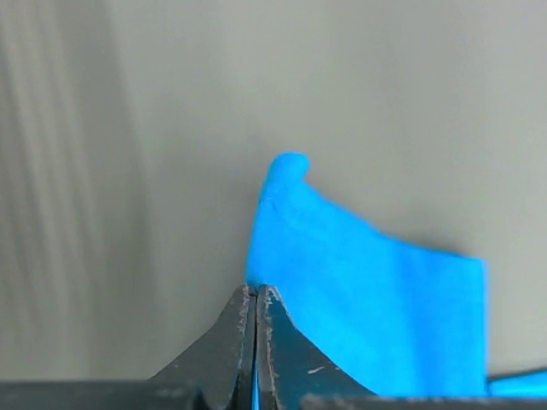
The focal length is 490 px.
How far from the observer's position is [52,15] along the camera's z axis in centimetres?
22.1

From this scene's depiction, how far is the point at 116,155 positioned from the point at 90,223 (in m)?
0.033

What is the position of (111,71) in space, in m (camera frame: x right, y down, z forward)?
(-0.074, -0.061, 0.224)

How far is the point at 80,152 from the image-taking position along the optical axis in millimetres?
219

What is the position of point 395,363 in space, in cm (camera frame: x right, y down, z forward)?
(5.4, 7.1, 21.8)

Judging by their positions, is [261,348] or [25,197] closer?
[261,348]

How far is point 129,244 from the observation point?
0.220m

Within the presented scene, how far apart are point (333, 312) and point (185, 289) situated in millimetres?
68

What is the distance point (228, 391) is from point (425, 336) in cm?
16.9

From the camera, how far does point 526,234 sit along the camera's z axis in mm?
257

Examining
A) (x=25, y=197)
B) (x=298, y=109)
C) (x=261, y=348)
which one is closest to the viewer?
(x=261, y=348)

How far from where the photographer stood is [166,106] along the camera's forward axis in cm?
22.8

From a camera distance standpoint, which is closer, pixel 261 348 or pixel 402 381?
pixel 261 348

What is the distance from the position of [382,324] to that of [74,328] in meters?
0.137

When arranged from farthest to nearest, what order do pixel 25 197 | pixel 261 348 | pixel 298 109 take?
1. pixel 298 109
2. pixel 25 197
3. pixel 261 348

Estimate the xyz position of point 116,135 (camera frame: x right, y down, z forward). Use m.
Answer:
(-0.071, -0.031, 0.223)

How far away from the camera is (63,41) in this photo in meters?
0.221

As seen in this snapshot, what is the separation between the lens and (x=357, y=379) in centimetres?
21.6

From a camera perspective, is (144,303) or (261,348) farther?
(144,303)

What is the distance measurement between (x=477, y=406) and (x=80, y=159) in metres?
0.215

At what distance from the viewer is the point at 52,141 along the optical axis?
0.217 m

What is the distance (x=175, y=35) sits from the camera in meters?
0.231
